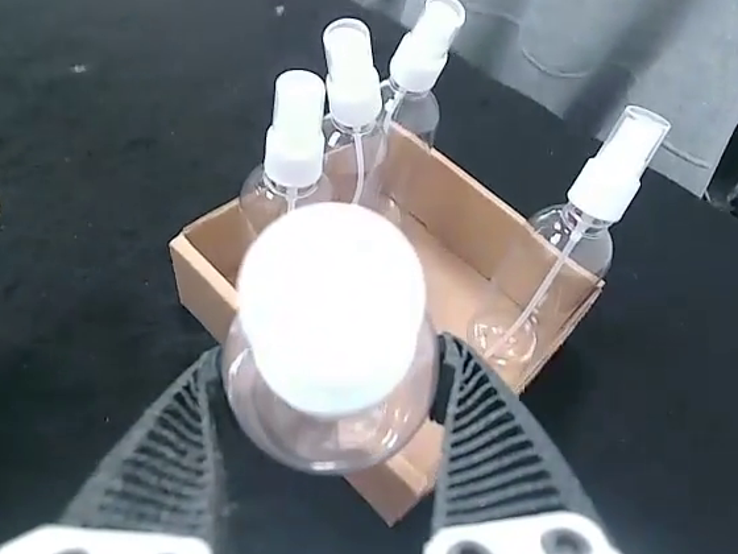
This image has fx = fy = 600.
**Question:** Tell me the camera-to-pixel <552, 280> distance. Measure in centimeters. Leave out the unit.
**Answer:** 27.0

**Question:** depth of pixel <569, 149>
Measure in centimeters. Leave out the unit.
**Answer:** 40.5

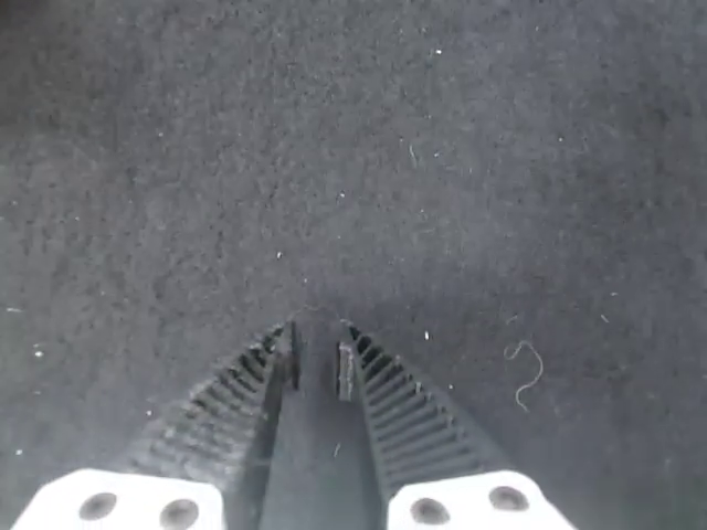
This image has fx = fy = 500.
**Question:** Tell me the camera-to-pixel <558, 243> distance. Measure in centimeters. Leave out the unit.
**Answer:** 14.4

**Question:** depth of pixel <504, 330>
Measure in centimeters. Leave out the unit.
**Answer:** 14.1

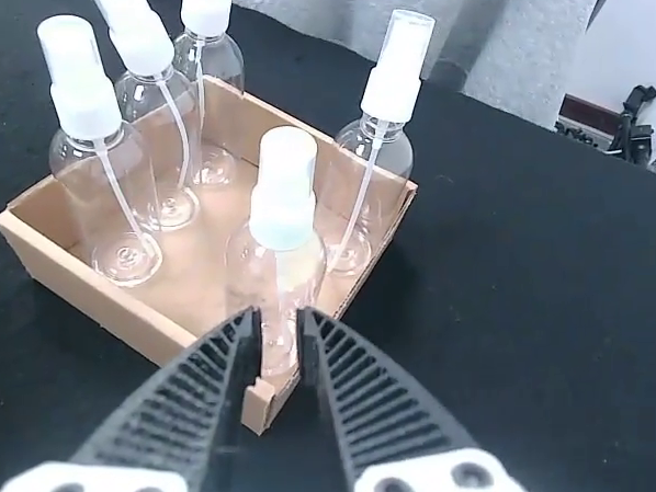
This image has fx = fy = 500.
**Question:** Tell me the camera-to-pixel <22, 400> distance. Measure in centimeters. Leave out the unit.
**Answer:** 22.2

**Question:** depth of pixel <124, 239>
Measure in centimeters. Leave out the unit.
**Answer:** 25.4

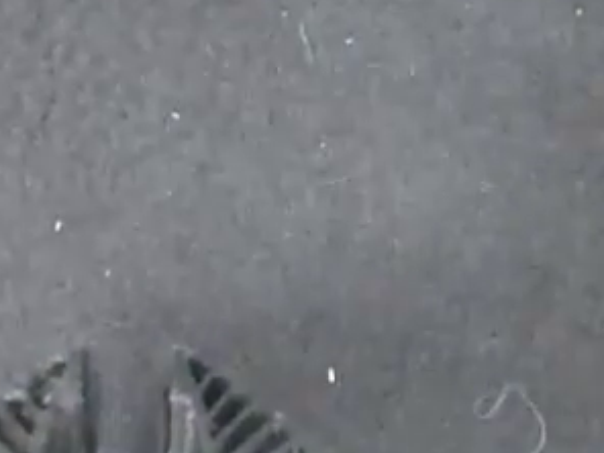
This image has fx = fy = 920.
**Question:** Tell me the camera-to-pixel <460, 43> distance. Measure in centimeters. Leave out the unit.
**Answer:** 15.0

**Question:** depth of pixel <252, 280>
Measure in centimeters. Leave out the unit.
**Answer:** 13.9

